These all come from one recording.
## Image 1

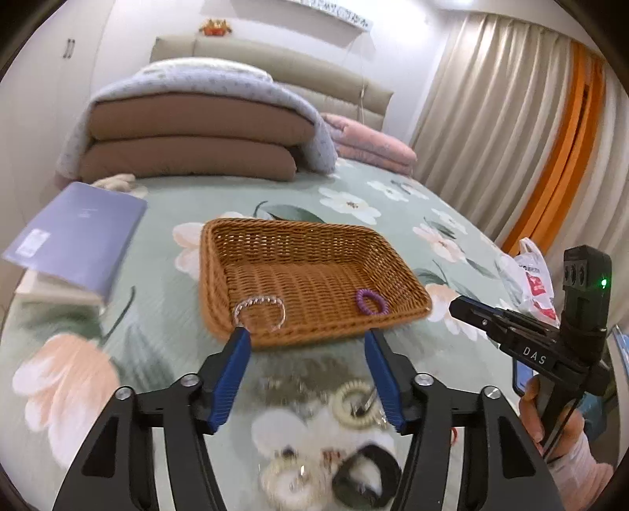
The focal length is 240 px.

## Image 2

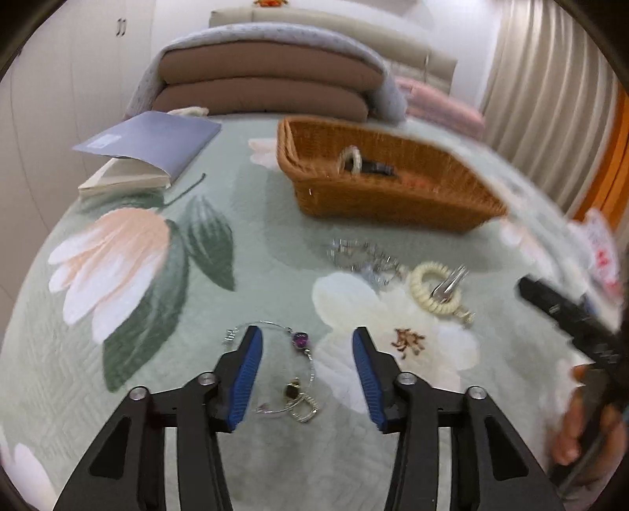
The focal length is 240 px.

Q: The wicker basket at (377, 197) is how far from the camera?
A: 21.1 centimetres
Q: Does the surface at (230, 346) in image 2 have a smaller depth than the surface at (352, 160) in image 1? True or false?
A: true
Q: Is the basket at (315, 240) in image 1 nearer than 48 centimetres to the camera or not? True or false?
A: true
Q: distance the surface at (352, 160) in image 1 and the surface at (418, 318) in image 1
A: 121.0 centimetres
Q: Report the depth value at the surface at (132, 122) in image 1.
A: 37.4 centimetres
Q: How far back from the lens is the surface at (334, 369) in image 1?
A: 26.1 centimetres
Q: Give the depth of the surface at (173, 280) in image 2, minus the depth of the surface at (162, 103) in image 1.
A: -22.0 centimetres
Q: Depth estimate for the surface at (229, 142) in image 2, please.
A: 37.0 centimetres
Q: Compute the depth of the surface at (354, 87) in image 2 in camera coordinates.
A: 56.2 centimetres
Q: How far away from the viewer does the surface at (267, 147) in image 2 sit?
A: 36.6 centimetres
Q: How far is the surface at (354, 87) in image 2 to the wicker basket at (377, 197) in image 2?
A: 59.3 centimetres
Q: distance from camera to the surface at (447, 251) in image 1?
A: 65.4 centimetres
